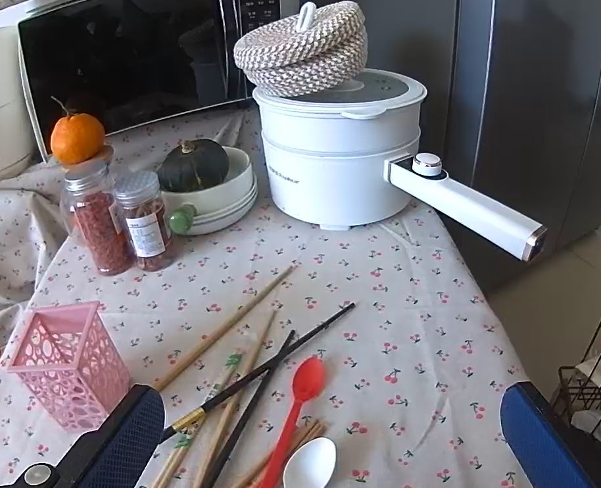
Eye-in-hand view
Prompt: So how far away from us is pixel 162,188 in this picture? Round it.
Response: Roughly 21in.

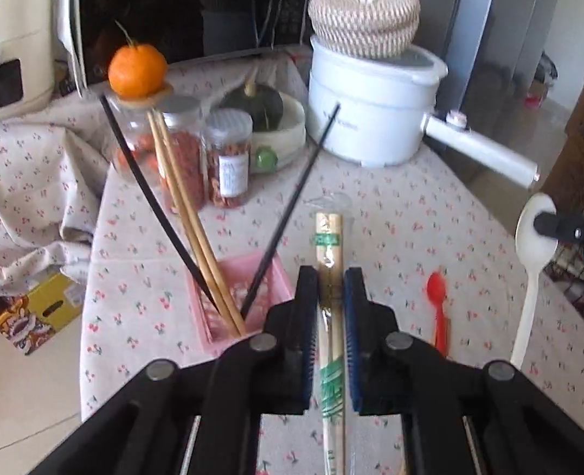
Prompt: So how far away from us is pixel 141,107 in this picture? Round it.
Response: Roughly 15in.

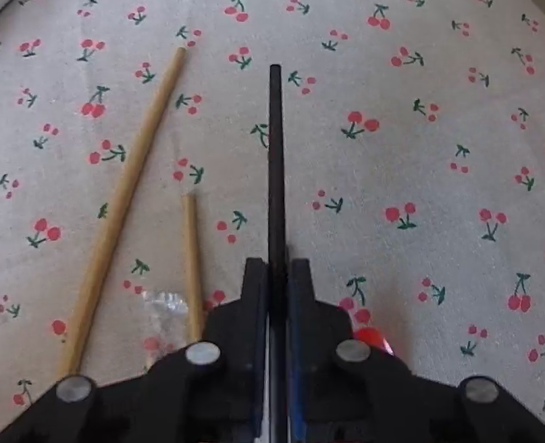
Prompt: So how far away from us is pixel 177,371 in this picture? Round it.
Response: Roughly 3in.

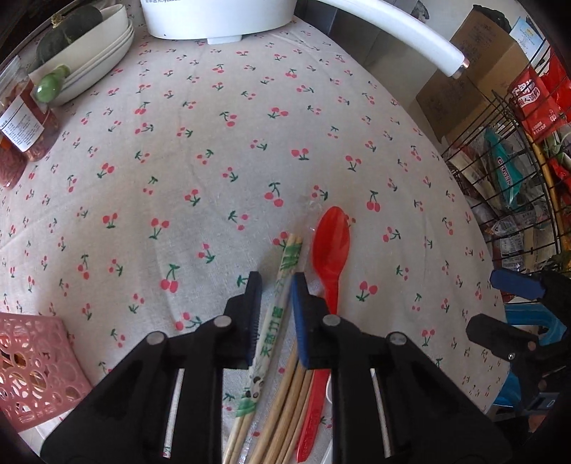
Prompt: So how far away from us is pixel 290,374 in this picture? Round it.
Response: Roughly 4in.

